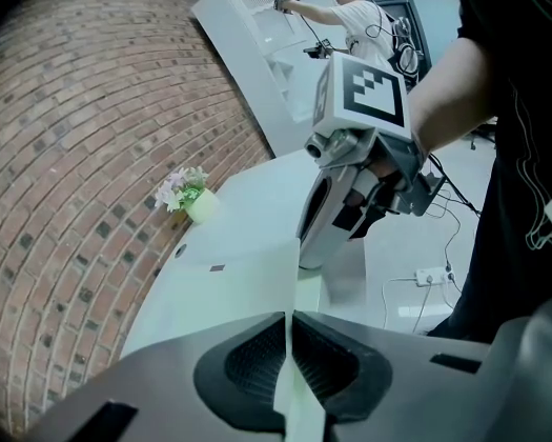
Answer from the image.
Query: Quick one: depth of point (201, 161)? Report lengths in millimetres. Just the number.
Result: 713
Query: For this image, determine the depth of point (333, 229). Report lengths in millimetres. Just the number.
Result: 123
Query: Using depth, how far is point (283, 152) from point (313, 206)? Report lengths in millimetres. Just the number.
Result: 1136
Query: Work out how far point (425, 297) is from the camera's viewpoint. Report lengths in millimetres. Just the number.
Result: 543
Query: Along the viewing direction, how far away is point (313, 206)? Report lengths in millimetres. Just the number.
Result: 168
